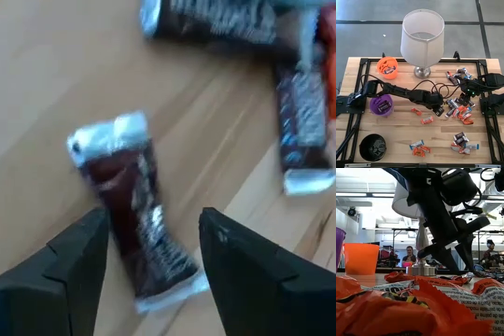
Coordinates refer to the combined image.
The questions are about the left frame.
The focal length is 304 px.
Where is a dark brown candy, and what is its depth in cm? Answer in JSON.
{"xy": [129, 207], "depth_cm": 11.5}
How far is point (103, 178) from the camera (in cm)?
11.4
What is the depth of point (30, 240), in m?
0.117
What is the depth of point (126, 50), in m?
0.131
